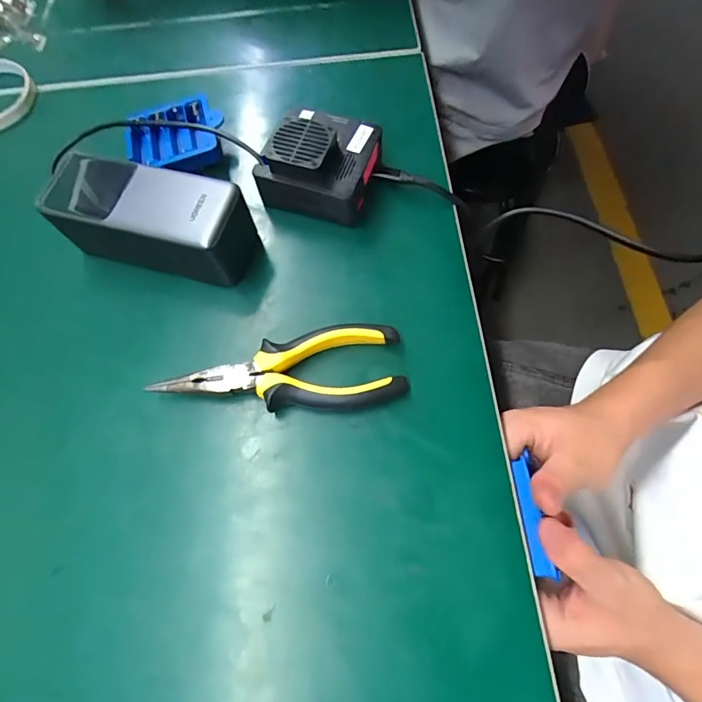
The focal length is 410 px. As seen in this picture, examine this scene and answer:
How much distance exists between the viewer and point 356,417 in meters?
0.257

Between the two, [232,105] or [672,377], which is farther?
[232,105]

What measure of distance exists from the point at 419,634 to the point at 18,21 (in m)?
0.616

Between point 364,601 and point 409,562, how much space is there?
0.032m

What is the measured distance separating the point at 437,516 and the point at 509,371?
27.6 centimetres

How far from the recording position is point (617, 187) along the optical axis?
1.350 m

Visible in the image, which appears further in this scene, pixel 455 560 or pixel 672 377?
pixel 672 377

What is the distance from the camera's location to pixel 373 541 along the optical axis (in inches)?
9.23

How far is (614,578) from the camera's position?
0.228 meters

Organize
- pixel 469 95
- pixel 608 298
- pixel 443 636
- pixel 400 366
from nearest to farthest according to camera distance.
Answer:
pixel 443 636 → pixel 400 366 → pixel 469 95 → pixel 608 298

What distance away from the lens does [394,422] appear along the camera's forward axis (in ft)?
0.842

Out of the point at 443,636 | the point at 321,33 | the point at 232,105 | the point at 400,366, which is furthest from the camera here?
the point at 321,33

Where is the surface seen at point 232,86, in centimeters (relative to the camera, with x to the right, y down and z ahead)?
(-10.6, -23.7, 37.2)

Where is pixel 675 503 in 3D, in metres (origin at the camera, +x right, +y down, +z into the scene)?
(0.237, 0.112, 0.304)

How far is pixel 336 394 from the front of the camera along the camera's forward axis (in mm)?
248

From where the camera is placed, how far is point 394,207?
0.316 meters

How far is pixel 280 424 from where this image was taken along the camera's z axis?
0.259m

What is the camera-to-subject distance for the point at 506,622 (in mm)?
214

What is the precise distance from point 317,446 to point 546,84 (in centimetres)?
63.0

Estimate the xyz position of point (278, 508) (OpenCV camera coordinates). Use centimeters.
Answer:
(-4.3, 9.2, 24.3)

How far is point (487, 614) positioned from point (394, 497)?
74 millimetres

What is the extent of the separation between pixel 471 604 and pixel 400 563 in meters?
0.041

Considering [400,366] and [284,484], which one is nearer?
[284,484]
